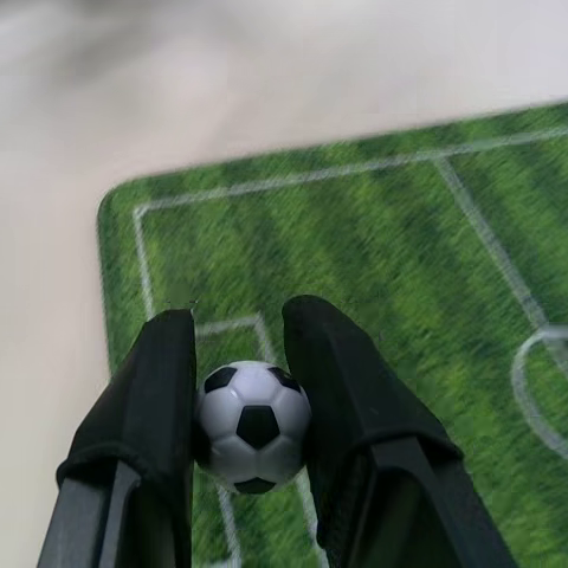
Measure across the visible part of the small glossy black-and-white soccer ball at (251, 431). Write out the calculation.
Real span: about 2.2 cm
Endpoints: (248, 493), (256, 362)
Apparent span = sqrt((256 - 248)^2 + (493 - 362)^2) = 131 px
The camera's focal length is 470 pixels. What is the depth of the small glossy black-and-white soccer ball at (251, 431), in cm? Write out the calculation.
Distance = focal length * real span / apparent span = 470 * 2.2 / 131 = 7.9 cm
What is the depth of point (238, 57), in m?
0.202
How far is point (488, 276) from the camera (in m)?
0.136
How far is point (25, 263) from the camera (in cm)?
15.3
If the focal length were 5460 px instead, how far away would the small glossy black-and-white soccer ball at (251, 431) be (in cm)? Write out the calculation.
Distance = focal length * real span / apparent span = 5460 * 2.2 / 131 = 91.7 cm
